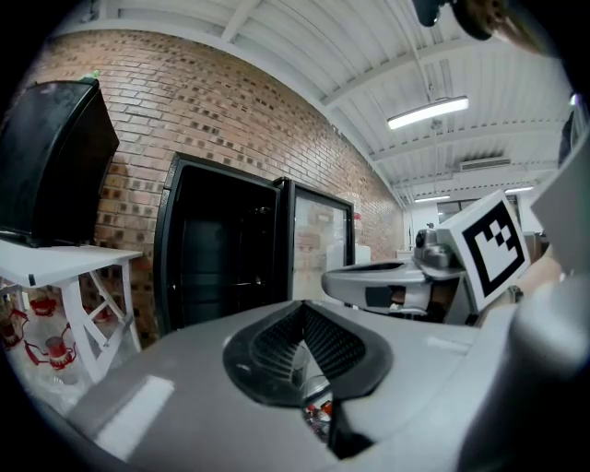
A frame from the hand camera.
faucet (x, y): Can't see any faucet.
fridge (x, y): (222,249)
